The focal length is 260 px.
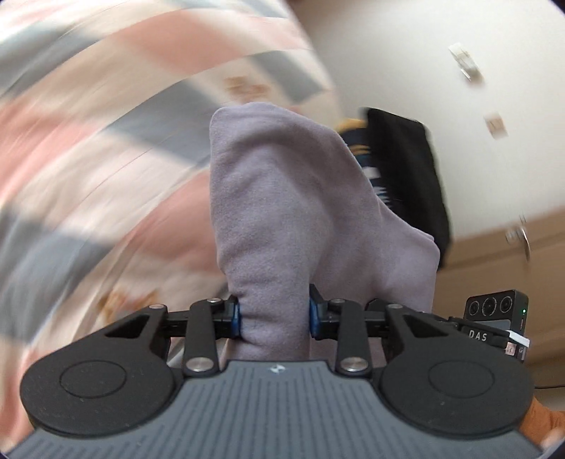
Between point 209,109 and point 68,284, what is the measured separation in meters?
0.28

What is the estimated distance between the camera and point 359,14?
1138mm

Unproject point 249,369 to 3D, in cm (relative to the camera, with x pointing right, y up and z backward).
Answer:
(-0.7, -3.7, -6.0)

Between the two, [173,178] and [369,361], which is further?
[173,178]

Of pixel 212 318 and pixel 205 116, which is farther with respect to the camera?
pixel 205 116

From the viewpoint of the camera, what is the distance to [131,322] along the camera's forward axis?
0.08 metres

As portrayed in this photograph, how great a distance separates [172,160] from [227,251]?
0.706ft

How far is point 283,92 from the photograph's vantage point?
451 millimetres

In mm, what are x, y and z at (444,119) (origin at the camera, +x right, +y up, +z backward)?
(845, 533, -1061)

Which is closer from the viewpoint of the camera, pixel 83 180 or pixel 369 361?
pixel 369 361

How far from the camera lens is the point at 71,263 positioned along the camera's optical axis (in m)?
0.18

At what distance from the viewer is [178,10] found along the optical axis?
0.28 m

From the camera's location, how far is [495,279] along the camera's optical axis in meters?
0.92

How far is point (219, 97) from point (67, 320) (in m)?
0.34

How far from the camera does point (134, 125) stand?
0.855ft

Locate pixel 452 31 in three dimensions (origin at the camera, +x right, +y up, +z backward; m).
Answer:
(0.904, 1.002, -0.842)

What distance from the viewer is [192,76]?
0.31 m

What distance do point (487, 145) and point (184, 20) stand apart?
1.34 meters

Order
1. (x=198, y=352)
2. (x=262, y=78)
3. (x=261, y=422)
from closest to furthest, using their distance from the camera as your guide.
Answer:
(x=261, y=422), (x=198, y=352), (x=262, y=78)

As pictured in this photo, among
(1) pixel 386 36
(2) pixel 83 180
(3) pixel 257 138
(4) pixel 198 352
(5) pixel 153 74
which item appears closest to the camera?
(4) pixel 198 352

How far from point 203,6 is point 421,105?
3.978 ft

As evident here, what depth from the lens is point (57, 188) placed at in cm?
19.1

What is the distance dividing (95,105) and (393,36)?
1503mm
